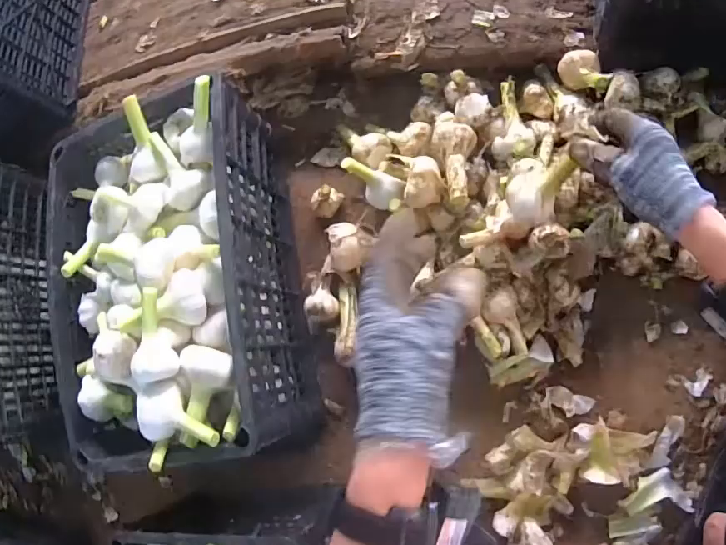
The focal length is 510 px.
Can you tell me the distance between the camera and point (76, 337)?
2.116 feet

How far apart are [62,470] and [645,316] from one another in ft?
3.792

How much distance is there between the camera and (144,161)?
618mm

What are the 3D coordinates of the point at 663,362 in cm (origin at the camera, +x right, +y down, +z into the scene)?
(42.3, 12.7, 63.0)

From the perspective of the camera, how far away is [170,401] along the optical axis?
535 millimetres

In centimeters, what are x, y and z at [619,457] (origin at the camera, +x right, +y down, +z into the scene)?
(33.8, 25.2, 59.7)

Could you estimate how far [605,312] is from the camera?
25.68 inches

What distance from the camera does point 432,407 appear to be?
11.08 inches

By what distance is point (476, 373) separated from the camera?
0.674 meters

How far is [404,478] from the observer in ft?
0.910

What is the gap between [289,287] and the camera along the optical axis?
73.5cm

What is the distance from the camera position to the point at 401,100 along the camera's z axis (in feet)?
2.672

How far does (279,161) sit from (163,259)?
0.973 feet

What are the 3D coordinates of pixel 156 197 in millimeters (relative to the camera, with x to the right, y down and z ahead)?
(-263, -93, 600)
